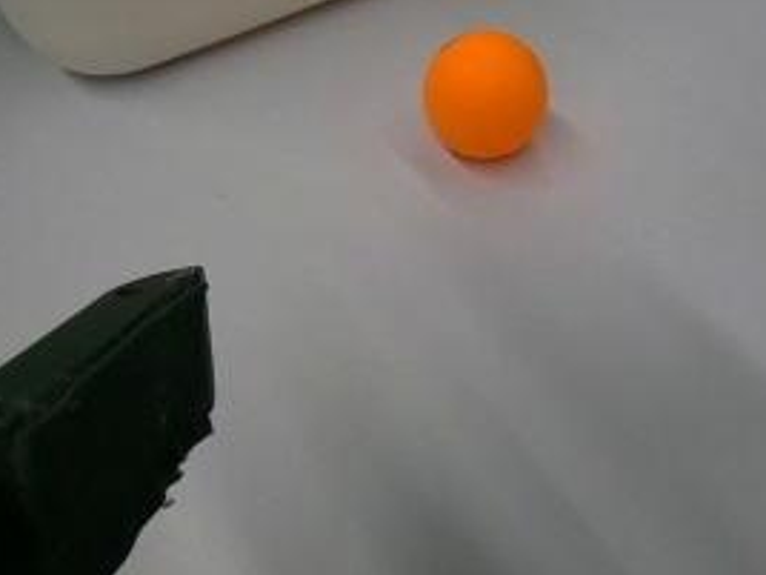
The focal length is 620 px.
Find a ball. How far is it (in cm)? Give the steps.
Pixel: (484, 95)
Edge pixels: (485, 30), (485, 161)
Size in pixels = 161 − 30 = 131 px
Real size ≈ 4.0 cm
Distance = focal length × real size / size in pixels = 620 × 4.0 / 131 = 18.9 cm
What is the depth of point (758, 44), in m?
0.252
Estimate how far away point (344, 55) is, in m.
0.246
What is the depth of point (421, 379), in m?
0.159
